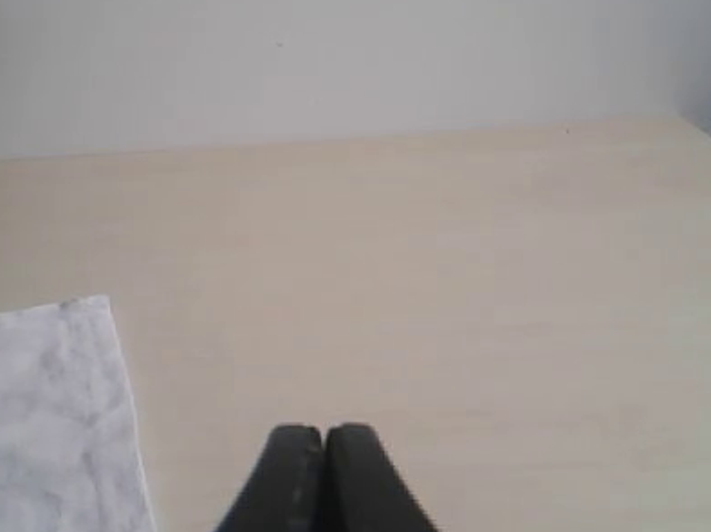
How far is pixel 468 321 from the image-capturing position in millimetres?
479

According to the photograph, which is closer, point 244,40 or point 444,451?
point 444,451

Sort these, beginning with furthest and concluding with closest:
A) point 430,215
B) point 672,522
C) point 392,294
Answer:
point 430,215
point 392,294
point 672,522

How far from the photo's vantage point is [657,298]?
504 mm

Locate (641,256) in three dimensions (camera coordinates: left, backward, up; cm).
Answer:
(-17.1, -54.2, 0.6)

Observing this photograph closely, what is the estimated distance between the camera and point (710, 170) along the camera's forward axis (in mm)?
648

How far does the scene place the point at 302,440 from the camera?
11.0cm

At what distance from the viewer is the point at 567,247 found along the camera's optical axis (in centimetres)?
54.9

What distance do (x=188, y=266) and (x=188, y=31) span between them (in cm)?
17.8

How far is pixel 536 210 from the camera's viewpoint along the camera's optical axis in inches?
23.18

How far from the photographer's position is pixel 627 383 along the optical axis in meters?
0.44

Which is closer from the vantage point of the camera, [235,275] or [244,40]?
[235,275]

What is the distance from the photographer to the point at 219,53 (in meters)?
0.61

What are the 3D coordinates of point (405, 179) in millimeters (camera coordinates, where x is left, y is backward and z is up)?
(-35, -622, 61)

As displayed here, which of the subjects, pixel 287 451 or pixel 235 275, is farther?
pixel 235 275

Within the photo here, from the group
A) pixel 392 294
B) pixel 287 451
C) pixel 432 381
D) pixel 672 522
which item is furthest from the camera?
pixel 392 294

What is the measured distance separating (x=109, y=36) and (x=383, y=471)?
541 mm

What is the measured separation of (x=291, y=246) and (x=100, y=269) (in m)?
0.11

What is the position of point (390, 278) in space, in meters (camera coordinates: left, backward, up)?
(-0.020, -0.513, -0.007)

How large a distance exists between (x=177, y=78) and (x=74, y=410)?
286 millimetres

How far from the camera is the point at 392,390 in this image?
0.43 meters

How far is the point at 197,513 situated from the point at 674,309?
11.20 inches

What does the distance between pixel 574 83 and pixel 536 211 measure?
0.15 m
